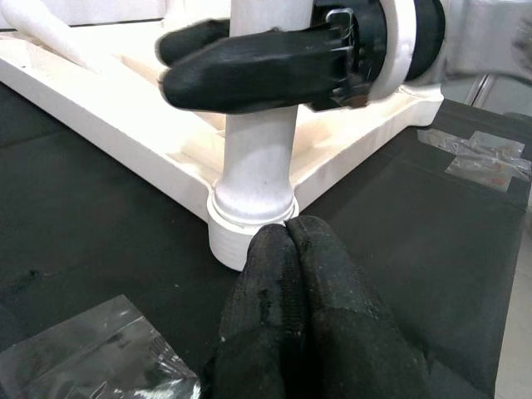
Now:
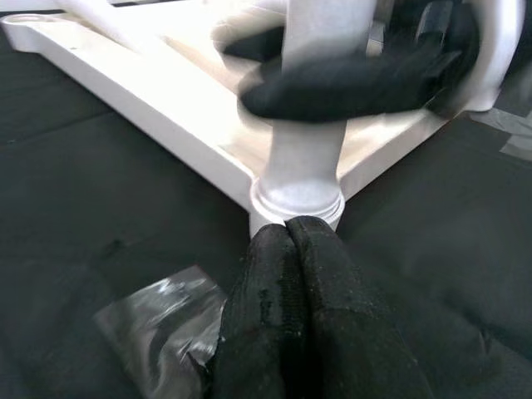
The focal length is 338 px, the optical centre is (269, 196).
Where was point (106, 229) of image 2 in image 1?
[23, 259]
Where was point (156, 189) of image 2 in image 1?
[88, 213]
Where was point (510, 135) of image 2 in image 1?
[454, 156]
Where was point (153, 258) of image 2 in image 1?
[74, 290]
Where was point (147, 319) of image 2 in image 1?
[56, 361]
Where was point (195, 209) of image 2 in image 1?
[129, 234]
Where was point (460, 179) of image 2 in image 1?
[407, 198]
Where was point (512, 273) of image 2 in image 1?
[454, 290]
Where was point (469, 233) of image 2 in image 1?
[413, 251]
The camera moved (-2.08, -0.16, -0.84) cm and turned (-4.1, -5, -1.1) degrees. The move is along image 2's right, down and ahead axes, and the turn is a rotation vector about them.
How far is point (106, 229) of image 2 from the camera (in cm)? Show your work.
Match in image 1: (23, 259)
Lens distortion: small
Without the rotation = (23, 259) rotated by (4.1, 5, 1.1) degrees = (67, 227)
Disparity in x = 67 - 106 = -39 px
Pixels from centre = 67 - 269 = -202 px
Depth = (focal length * move right - pixels from centre * move ahead) / disparity = (338 * (-2.08) - (-202) * (-0.84)) / (-39) = (-703.04 - 169.68) / (-39) = -872.72 / (-39) = 22.4 cm
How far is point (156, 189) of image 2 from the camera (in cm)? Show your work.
Match in image 1: (88, 213)
Lens distortion: small
Without the rotation = (88, 213) rotated by (4.1, 5, 1.1) degrees = (124, 186)
Disparity in x = 124 - 156 = -32 px
Pixels from centre = 124 - 269 = -145 px
Depth = (focal length * move right - pixels from centre * move ahead) / disparity = (338 * (-2.08) - (-145) * (-0.84)) / (-32) = (-703.04 - 121.8) / (-32) = -824.84 / (-32) = 25.8 cm
